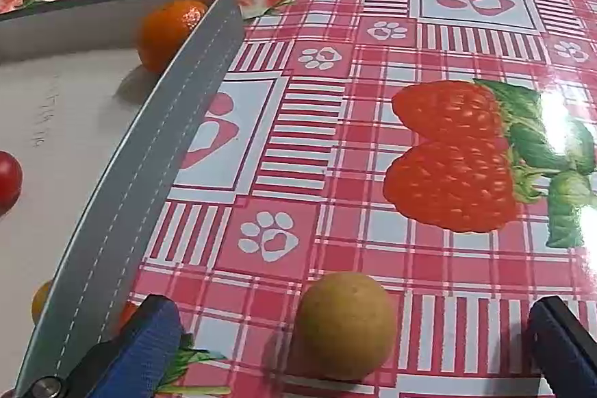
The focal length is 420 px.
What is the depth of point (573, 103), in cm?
16.9
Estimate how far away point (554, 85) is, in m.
0.18
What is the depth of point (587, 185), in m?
0.14
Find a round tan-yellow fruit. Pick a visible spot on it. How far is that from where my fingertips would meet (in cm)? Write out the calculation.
Where the fingertips would meet: at (352, 289), depth ≈ 13.1 cm
Round tan-yellow fruit: at (347, 314), depth ≈ 9.3 cm
Ahead = object depth - fingertip depth = 9.3 - 13.1 = -3.8 cm
Right of the fingertips ≈ -0.1 cm
Down from the fingertips ≈ -0.4 cm
Distance = sqrt(ahead^2 + right^2 + down^2) = sqrt((-3.8)^2 + (-0.1)^2 + (-0.4)^2) = 3.8 cm
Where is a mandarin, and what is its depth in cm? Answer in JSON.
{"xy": [164, 30], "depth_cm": 16.0}
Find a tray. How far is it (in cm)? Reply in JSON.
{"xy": [50, 85], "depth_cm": 19.0}
